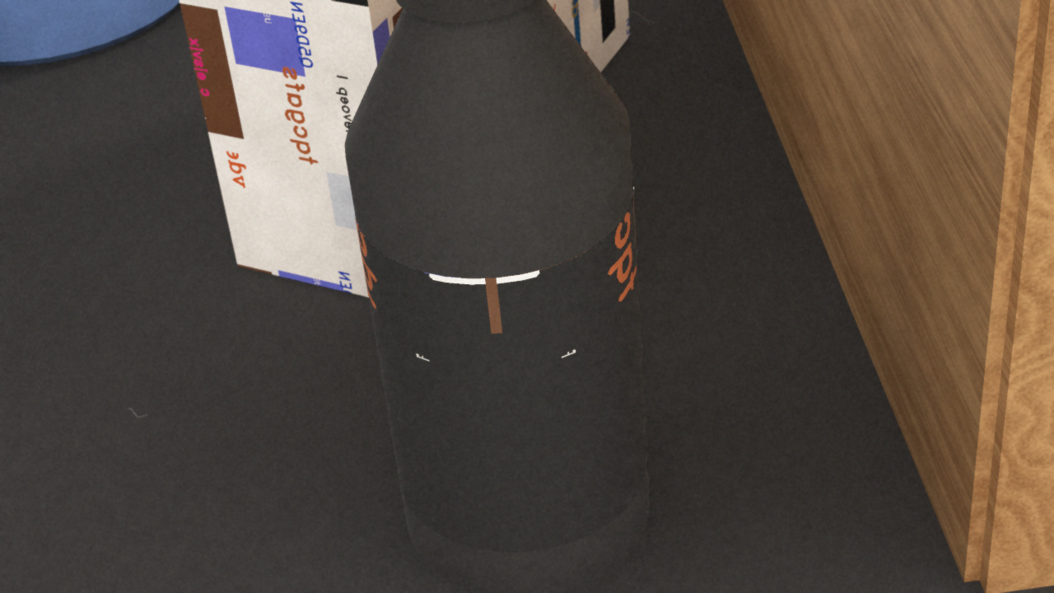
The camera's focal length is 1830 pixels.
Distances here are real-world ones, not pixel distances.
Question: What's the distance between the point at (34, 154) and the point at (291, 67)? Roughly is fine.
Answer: 15cm

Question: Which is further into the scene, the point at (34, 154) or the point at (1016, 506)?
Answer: the point at (34, 154)

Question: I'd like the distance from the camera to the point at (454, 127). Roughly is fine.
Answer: 35cm

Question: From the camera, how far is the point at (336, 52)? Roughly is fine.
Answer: 46cm

